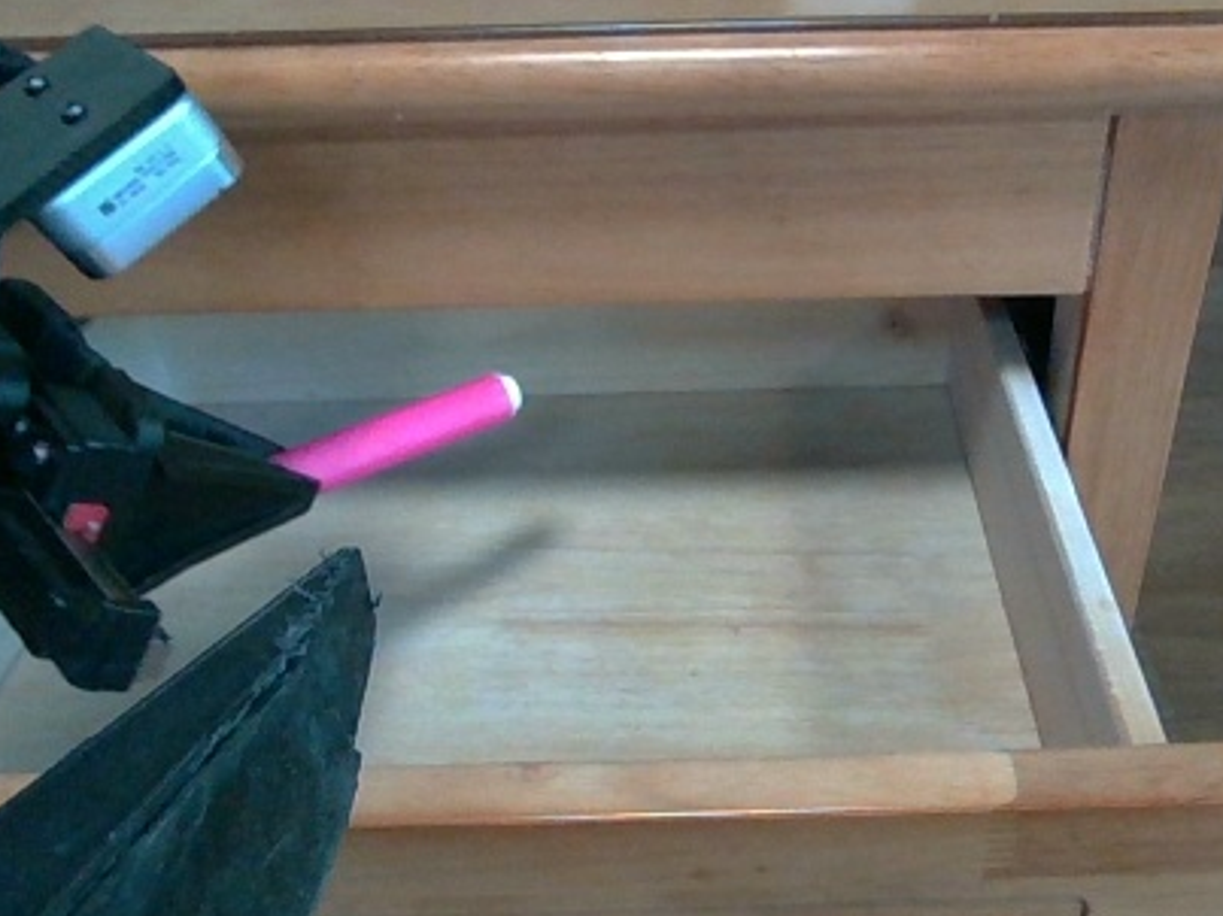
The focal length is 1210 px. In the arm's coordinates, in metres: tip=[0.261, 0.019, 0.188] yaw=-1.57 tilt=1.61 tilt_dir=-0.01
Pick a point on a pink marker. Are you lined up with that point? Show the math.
Pink marker: at (371, 447)
Going straight down, the gripper lands at: (840, 910)
Offset right in the picture ≈ -0.120 m
Offset up in the picture ≈ 0.209 m
Picture right, in the arm's axes = (cos(yaw), sin(yaw)) = (cos(-1.57), sin(-1.57)) = (0.001, -1.000)
Picture up, in the arm's axes = (-sin(yaw), cos(yaw)) = (1.000, 0.001)
Move = offset right × picture right + offset up × picture up = -0.120 × (0.001, -1.000) + 0.209 × (1.000, 0.001) = (0.209, 0.120) m
Target = tip + move = (0.261, 0.019) + (0.209, 0.120) = (0.470, 0.139) m
Length of the move = √(0.209² + 0.120²) = 0.241 m
Lined up (within 0.02 m)? 0.241 ≥ 0.02, so no
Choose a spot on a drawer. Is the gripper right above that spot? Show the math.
Drawer: at (757, 690)
Going straight down, the gripper lands at: (840, 910)
Offset right in the picture ≈ -0.012 m
Offset up in the picture ≈ 0.208 m
Picture right, in the arm's axes = (cos(yaw), sin(yaw)) = (cos(-1.57), sin(-1.57)) = (0.001, -1.000)
Picture up, in the arm's axes = (-sin(yaw), cos(yaw)) = (1.000, 0.001)
Move = offset right × picture right + offset up × picture up = -0.012 × (0.001, -1.000) + 0.208 × (1.000, 0.001) = (0.208, 0.012) m
Target = tip + move = (0.261, 0.019) + (0.208, 0.012) = (0.469, 0.031) m
Length of the move = √(0.208² + 0.012²) = 0.208 m
Lined up (within 0.02 m)? 0.208 ≥ 0.02, so no
